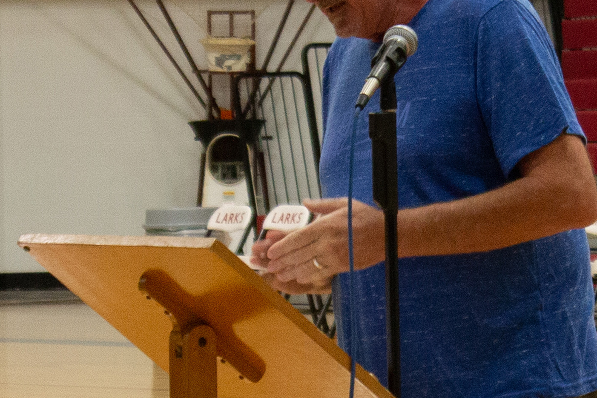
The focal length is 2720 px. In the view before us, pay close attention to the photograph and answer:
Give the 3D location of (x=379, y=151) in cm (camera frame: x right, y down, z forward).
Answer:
(9, -6, 316)

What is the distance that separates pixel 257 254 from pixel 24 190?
21.1m

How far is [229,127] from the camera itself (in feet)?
74.4

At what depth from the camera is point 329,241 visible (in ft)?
10.1

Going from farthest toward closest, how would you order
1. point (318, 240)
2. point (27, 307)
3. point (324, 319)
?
1. point (27, 307)
2. point (324, 319)
3. point (318, 240)

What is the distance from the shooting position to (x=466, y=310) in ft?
10.8

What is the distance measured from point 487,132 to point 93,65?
2110 centimetres

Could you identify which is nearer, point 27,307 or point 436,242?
point 436,242

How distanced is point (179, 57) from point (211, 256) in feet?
70.3

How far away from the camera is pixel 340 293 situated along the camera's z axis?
363 cm

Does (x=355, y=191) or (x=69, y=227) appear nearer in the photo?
(x=355, y=191)

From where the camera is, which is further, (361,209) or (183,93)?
(183,93)

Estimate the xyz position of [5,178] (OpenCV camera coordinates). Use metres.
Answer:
(-2.61, -0.18, 24.14)

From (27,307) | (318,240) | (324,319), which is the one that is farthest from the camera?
(27,307)

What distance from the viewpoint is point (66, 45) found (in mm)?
24235

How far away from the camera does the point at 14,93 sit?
950 inches

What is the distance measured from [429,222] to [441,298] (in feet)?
0.60

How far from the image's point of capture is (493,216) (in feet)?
10.3

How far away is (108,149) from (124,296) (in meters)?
21.3

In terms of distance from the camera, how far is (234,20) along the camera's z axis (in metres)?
23.8

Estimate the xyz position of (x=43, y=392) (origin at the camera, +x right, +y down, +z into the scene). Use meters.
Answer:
(-1.16, 0.88, 12.32)

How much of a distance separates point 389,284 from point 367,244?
2.6 inches

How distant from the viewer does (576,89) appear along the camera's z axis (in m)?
20.3
